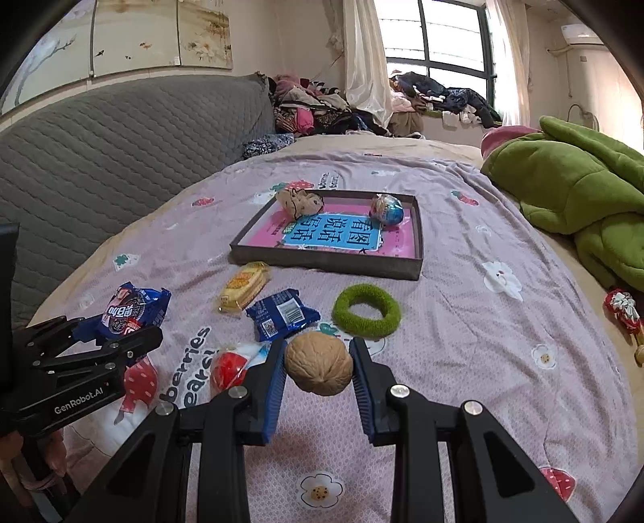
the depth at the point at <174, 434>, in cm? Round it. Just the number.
5
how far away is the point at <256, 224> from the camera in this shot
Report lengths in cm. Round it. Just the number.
46
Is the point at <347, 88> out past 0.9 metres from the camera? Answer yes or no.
yes
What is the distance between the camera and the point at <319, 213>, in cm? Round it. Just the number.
49
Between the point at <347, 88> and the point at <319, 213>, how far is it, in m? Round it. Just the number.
2.27
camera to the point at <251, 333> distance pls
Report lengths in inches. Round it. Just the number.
11
